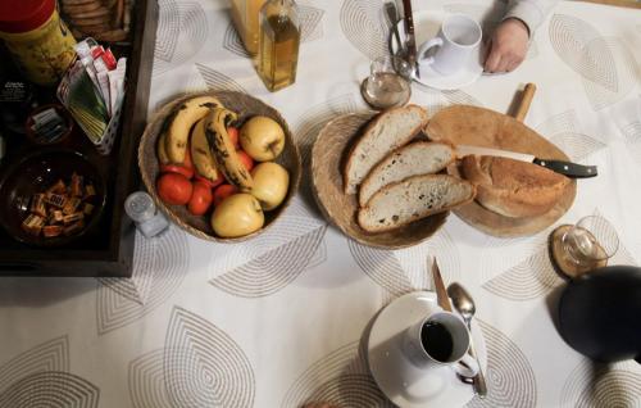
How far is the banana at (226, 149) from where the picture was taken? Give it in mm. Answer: 781 mm
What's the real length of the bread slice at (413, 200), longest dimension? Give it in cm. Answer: 16.9 cm
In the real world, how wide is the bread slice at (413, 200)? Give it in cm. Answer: 5.9 cm
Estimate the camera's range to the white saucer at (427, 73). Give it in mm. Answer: 975 mm
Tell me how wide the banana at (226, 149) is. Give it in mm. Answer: 29 mm
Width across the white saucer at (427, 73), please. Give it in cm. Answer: 15.1 cm
